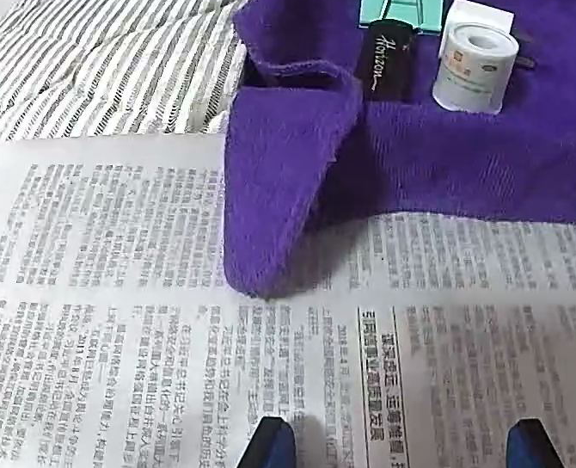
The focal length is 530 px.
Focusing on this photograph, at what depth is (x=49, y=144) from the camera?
20.0cm

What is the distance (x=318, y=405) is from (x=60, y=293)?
0.286 feet

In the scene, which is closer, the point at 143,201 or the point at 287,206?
the point at 287,206

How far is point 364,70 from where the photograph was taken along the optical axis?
0.204 metres

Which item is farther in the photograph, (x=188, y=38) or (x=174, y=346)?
(x=188, y=38)

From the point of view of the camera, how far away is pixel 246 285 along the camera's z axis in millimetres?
143

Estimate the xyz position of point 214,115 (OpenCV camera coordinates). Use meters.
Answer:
(-0.032, -0.049, 0.216)

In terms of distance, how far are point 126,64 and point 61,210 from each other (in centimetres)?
10.3

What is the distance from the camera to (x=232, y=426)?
0.127 metres

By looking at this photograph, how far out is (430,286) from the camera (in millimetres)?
153

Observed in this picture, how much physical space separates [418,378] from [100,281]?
0.099m

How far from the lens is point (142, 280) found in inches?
6.20

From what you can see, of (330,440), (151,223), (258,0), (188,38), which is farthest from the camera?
(188,38)

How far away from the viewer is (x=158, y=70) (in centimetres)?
24.1

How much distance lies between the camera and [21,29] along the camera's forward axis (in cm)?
29.4

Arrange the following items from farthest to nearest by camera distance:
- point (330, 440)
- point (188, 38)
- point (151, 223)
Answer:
point (188, 38) → point (151, 223) → point (330, 440)

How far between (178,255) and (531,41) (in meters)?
0.214

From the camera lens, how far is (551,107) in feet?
0.684

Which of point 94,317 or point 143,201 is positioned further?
point 143,201

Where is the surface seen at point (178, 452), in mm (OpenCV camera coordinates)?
(-29, 53, 122)

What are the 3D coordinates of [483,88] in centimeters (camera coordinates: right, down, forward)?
(7.4, -5.9, 19.1)

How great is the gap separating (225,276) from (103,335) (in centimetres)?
4.0

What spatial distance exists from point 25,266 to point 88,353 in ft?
0.144
